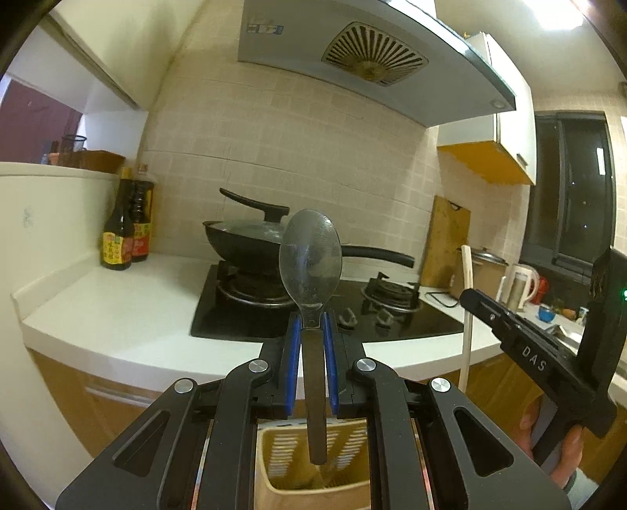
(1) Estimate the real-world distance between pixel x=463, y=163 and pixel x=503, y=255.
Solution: Around 58.3 centimeters.
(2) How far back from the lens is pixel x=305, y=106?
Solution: Around 78.0 centimeters.
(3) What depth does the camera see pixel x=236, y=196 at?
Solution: Around 54.2 centimeters.
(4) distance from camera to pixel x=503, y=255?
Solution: Around 108.5 centimeters.
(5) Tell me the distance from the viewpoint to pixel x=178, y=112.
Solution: Around 64.3 centimeters.
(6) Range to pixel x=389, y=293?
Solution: Around 71.9 centimeters.
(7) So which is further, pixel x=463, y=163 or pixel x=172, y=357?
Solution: Pixel x=463, y=163.
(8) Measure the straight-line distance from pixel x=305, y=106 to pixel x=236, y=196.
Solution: Around 51.3 centimeters.
